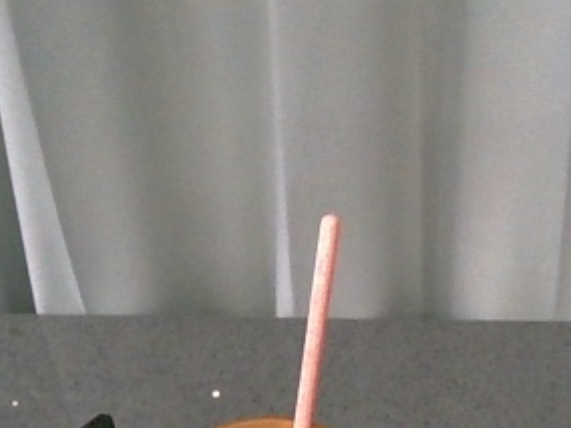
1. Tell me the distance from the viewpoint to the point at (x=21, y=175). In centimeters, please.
around 61.3cm
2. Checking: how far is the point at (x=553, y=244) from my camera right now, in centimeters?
around 59.3cm
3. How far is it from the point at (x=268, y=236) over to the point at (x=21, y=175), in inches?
around 7.5in
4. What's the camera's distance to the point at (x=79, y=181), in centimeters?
around 61.8cm
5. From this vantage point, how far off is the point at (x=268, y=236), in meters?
around 0.657m
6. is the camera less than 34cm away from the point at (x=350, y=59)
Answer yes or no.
no
